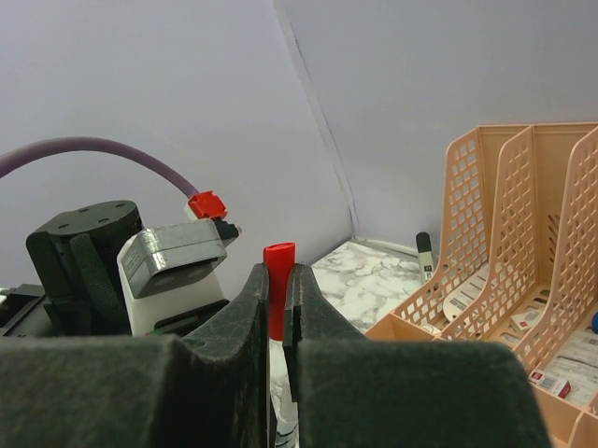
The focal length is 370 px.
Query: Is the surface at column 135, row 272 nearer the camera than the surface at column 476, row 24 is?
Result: yes
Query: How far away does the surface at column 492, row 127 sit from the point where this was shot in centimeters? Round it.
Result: 54 cm
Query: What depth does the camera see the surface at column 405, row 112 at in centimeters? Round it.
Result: 67 cm
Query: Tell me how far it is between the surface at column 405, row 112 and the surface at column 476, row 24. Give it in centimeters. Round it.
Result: 19 cm
